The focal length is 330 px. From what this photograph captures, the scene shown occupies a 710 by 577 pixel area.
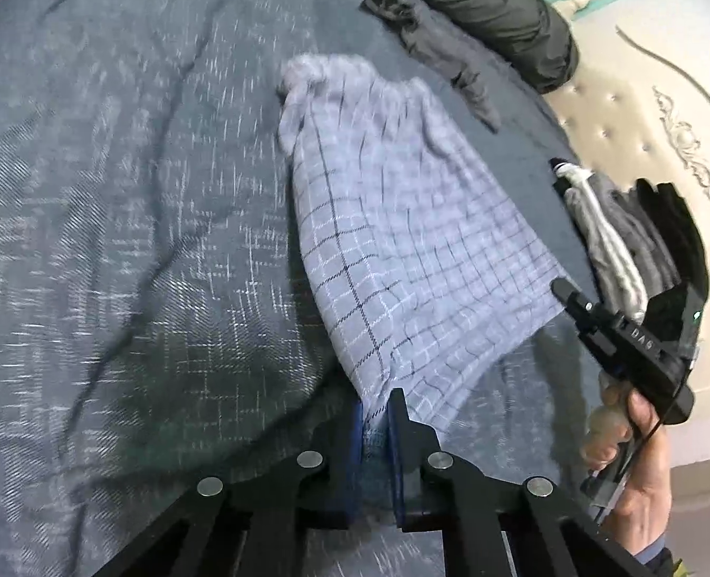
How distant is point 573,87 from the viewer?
2.391 feet

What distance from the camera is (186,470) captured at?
101 mm

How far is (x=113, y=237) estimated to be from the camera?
0.352 feet

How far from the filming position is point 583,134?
0.73 meters

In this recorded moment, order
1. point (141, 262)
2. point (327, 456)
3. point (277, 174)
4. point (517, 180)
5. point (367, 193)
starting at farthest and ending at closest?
1. point (517, 180)
2. point (367, 193)
3. point (277, 174)
4. point (141, 262)
5. point (327, 456)

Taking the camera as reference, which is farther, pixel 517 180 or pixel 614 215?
pixel 614 215

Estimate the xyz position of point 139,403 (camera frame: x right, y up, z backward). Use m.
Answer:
(-0.084, -0.042, -0.100)

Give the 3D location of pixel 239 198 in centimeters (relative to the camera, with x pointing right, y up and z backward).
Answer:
(-5.7, 4.5, -15.0)

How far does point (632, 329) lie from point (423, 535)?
0.21 meters

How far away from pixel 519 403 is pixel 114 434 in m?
0.28

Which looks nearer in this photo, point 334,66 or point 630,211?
point 334,66

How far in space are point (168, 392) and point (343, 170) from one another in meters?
0.14

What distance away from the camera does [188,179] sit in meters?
0.14

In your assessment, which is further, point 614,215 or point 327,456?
point 614,215

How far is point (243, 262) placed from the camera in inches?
5.66

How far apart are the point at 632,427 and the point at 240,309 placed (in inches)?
12.21

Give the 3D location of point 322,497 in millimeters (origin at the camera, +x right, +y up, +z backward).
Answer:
(-8, -50, -66)

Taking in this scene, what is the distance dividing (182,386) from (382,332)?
8.6 centimetres

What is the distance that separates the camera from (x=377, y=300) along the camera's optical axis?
0.458ft

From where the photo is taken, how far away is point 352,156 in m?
0.19

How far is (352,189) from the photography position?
0.18 metres

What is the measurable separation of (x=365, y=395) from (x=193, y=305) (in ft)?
0.26

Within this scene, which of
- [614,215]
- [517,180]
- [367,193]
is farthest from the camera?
[614,215]
